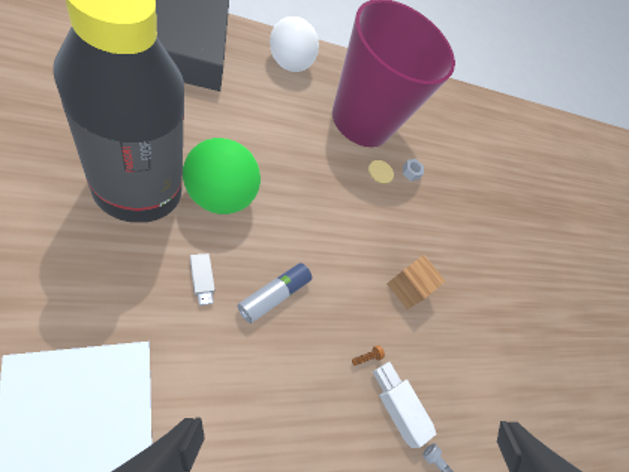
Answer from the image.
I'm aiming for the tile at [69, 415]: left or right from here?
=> left
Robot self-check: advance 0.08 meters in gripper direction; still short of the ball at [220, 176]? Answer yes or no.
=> yes
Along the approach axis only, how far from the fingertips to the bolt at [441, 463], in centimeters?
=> around 7.2 centimeters
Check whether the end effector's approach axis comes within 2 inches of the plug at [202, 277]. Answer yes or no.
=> no
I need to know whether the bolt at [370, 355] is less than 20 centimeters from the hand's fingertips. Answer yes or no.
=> yes
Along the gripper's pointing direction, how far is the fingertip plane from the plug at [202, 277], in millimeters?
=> around 107 millimeters
